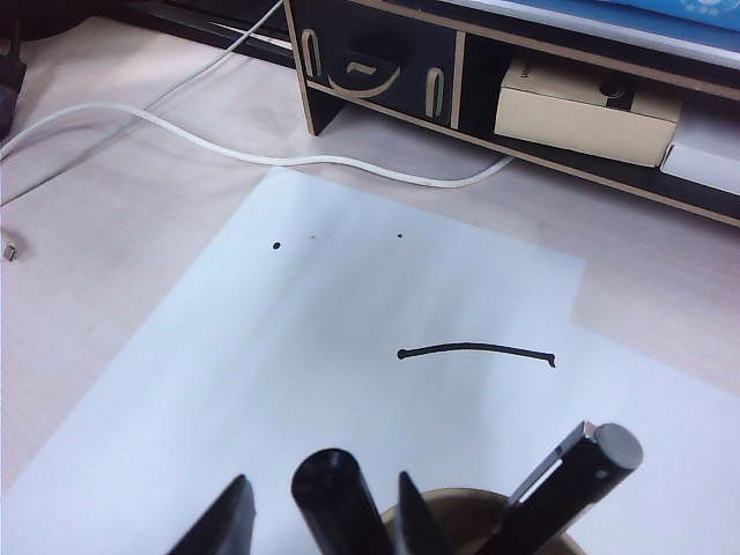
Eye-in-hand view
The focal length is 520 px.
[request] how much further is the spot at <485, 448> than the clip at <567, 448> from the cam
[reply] approx. 12.5 cm
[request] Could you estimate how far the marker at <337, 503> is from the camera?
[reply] approx. 10.9 cm
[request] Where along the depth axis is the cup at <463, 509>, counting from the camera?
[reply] approx. 15.0 cm
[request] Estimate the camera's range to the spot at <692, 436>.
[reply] approx. 24.3 cm
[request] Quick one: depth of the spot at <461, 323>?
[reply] approx. 28.3 cm
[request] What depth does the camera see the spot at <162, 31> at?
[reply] approx. 46.6 cm
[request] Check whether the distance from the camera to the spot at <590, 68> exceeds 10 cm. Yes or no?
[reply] yes
